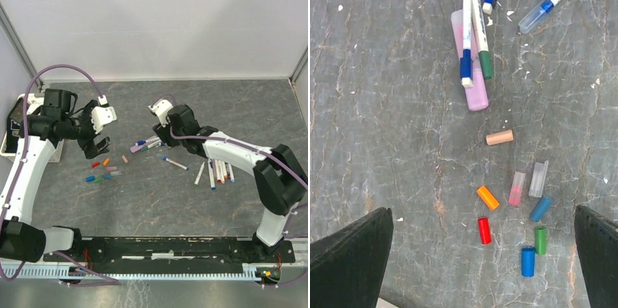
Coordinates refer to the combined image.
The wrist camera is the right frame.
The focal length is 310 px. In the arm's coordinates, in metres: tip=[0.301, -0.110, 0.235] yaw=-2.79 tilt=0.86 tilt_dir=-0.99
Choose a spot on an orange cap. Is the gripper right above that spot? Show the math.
Orange cap: at (487, 196)
Spot straight below the gripper: (532, 181)
Offset right in the picture ≈ -0.053 m
Offset up in the picture ≈ -0.019 m
Picture right, in the arm's axes = (cos(yaw), sin(yaw)) = (cos(-2.79), sin(-2.79)) = (-0.939, -0.344)
Picture up, in the arm's axes = (-sin(yaw), cos(yaw)) = (0.344, -0.939)
Move = offset right · picture right + offset up · picture up = -0.053 · (-0.939, -0.344) + (-0.019) · (0.344, -0.939) = (0.043, 0.036) m
Target = tip + move = (0.301, -0.110) + (0.043, 0.036) = (0.344, -0.074) m
Length of the move = √(0.043² + 0.036²) = 0.056 m
Lined up (within 0.02 m)? 0.056 ≥ 0.02, so no
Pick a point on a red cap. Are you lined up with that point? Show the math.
Red cap: at (485, 230)
Spot straight below the gripper: (532, 181)
Offset right in the picture ≈ -0.056 m
Offset up in the picture ≈ -0.059 m
Picture right, in the arm's axes = (cos(yaw), sin(yaw)) = (cos(-2.79), sin(-2.79)) = (-0.939, -0.344)
Picture up, in the arm's axes = (-sin(yaw), cos(yaw)) = (0.344, -0.939)
Move = offset right · picture right + offset up · picture up = -0.056 · (-0.939, -0.344) + (-0.059) · (0.344, -0.939) = (0.032, 0.075) m
Target = tip + move = (0.301, -0.110) + (0.032, 0.075) = (0.333, -0.035) m
Length of the move = √(0.032² + 0.075²) = 0.082 m
Lined up (within 0.02 m)? 0.082 ≥ 0.02, so no
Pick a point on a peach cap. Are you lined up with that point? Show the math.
Peach cap: at (499, 136)
Spot straight below the gripper: (532, 181)
Offset right in the picture ≈ -0.038 m
Offset up in the picture ≈ 0.051 m
Picture right, in the arm's axes = (cos(yaw), sin(yaw)) = (cos(-2.79), sin(-2.79)) = (-0.939, -0.344)
Picture up, in the arm's axes = (-sin(yaw), cos(yaw)) = (0.344, -0.939)
Move = offset right · picture right + offset up · picture up = -0.038 · (-0.939, -0.344) + 0.051 · (0.344, -0.939) = (0.053, -0.035) m
Target = tip + move = (0.301, -0.110) + (0.053, -0.035) = (0.354, -0.145) m
Length of the move = √(0.053² + (-0.035)²) = 0.064 m
Lined up (within 0.02 m)? 0.064 ≥ 0.02, so no
